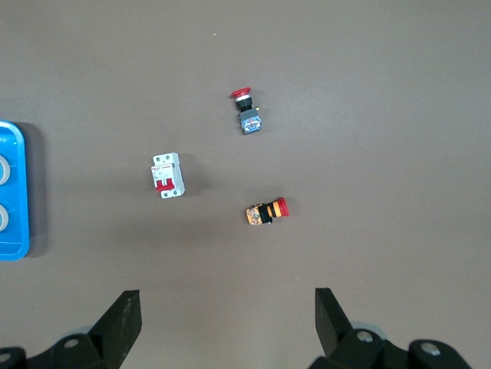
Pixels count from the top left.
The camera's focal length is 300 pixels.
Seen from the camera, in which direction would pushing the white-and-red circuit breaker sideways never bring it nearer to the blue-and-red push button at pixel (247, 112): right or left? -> left
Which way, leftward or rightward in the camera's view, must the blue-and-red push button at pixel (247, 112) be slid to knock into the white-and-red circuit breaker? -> leftward
